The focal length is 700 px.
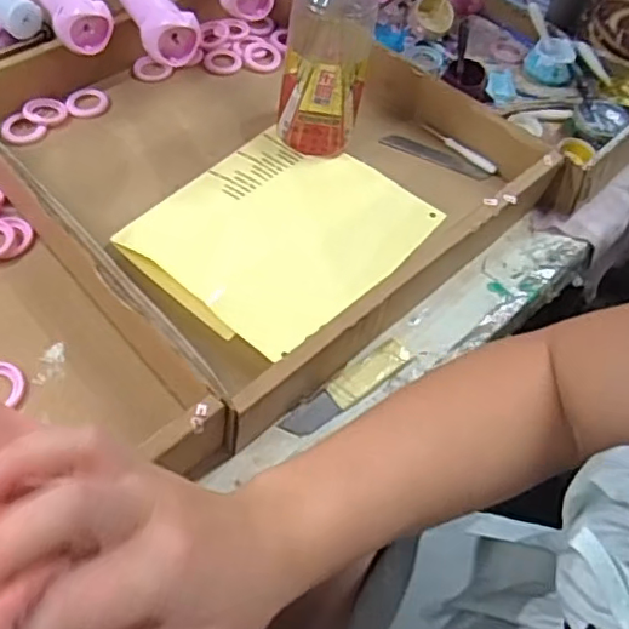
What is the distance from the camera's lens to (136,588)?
24.8 cm

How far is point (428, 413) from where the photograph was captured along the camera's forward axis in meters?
0.373

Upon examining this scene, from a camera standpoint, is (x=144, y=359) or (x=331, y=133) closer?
(x=144, y=359)

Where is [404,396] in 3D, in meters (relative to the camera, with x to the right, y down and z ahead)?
(0.046, 0.040, 0.386)

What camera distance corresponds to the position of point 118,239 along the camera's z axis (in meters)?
0.509

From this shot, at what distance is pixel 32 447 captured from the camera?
0.255 m

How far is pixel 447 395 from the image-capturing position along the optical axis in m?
0.384

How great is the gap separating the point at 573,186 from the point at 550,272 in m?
0.078

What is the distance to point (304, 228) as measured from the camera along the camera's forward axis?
0.544m

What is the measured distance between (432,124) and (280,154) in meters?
0.149

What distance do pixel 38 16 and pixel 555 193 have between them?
1.542 ft

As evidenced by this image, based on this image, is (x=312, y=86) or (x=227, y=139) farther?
(x=227, y=139)

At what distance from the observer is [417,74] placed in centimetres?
60.7

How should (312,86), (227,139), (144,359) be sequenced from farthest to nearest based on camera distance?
(227,139)
(312,86)
(144,359)

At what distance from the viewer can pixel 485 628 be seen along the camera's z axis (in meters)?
0.422

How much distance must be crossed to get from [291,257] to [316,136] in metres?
0.119

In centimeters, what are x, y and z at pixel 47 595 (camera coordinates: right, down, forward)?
(-8.6, 8.7, 23.6)

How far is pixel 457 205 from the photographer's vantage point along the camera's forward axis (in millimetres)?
580

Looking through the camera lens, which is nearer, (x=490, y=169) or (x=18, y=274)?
(x=18, y=274)

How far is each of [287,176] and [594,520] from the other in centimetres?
34.7

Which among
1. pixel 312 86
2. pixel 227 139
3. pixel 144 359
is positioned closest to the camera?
pixel 144 359

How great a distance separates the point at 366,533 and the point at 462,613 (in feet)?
0.478

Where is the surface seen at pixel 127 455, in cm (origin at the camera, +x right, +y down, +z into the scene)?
(-7.3, 5.2, 28.0)
